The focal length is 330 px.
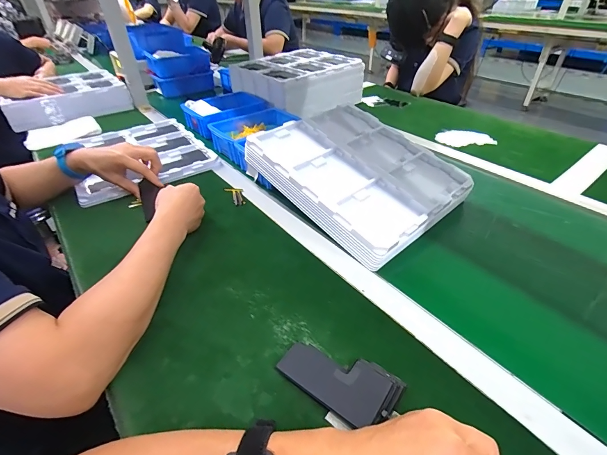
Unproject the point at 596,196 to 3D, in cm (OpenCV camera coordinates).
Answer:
(55.5, -5.9, 61.7)

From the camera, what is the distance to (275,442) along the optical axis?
244 mm

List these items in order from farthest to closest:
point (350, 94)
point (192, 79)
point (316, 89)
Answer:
point (192, 79)
point (350, 94)
point (316, 89)

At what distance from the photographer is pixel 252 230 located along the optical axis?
54.2 cm

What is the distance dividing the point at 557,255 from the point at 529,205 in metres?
0.120

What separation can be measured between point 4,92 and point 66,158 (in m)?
0.560

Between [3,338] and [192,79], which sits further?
[192,79]

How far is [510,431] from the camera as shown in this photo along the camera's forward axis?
11.79 inches

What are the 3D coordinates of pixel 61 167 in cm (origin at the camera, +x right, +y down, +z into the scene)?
(-42.8, -10.6, 57.8)

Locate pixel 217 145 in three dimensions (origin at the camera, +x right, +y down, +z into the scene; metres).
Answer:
(-0.203, -0.195, 0.773)

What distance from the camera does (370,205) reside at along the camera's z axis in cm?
50.8

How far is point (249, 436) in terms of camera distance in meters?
0.251

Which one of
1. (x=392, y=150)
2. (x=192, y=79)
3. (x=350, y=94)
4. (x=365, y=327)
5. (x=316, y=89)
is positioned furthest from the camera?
(x=192, y=79)

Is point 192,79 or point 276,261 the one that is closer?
point 276,261

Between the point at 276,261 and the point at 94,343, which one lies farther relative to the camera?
the point at 276,261

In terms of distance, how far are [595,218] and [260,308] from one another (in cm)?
58.1

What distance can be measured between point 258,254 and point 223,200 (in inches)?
6.25

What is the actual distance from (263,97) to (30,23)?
6.486 ft

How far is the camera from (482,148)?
2.558 ft

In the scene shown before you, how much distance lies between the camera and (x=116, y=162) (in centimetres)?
55.2

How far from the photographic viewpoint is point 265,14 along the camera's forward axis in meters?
1.670

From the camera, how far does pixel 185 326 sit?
395 mm

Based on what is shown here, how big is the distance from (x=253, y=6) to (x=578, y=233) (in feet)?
3.867
